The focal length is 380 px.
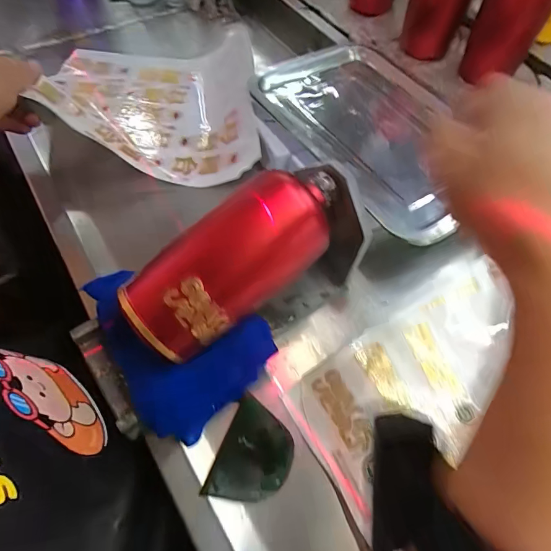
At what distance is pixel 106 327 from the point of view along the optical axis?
327 millimetres

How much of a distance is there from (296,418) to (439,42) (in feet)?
1.91

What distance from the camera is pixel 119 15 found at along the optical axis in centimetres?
64.7

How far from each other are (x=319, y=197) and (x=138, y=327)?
6.84 inches

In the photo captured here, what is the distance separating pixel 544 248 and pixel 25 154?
1.795 feet

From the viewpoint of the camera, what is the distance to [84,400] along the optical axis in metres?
0.32

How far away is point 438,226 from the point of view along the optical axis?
1.180 ft

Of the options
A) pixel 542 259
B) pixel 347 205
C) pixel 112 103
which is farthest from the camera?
pixel 112 103

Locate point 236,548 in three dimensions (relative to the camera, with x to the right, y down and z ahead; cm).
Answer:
(-2.9, 20.7, 28.7)

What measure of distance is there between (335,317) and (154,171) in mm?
277

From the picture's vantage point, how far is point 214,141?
498 mm

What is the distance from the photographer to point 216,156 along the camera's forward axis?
0.47 meters

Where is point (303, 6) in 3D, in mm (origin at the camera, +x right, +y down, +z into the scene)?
(43, -408, 577)

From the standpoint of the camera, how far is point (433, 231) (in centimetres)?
36.1

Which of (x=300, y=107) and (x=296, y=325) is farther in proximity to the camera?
(x=300, y=107)

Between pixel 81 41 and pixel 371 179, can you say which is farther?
pixel 81 41

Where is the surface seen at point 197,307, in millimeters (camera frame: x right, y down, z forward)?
(-56, 23, 269)

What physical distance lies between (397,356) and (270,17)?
653 millimetres

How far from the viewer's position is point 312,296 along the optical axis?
1.253 ft

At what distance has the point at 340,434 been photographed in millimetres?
315

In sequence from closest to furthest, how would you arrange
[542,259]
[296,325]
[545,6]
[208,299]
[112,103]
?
[542,259], [208,299], [296,325], [545,6], [112,103]

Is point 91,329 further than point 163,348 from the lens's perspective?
Yes

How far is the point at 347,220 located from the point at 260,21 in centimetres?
56.5
